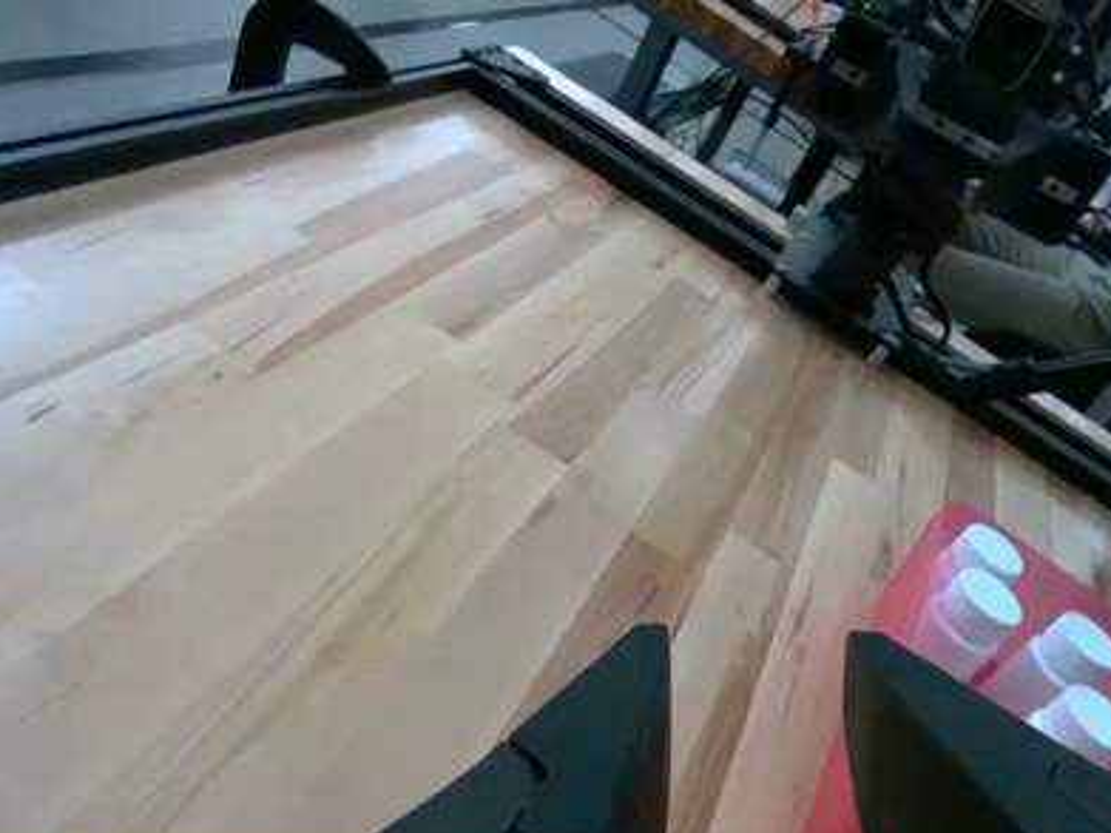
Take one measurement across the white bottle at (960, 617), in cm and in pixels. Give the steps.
Real size ≈ 3.5 cm
Edge pixels: (935, 596), (993, 646)
Size in pixels = √((993 - 935)² + (646 - 596)²) = 77 px
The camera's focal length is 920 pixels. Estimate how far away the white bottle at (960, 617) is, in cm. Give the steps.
Distance from the camera = focal length · real size / size in pixels = 920 · 3.5 / 77 = 41.8 cm
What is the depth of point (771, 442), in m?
0.598
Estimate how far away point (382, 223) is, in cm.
55.6
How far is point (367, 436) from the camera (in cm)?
41.9
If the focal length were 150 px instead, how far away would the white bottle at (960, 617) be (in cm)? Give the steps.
Distance from the camera = focal length · real size / size in pixels = 150 · 3.5 / 77 = 6.8 cm
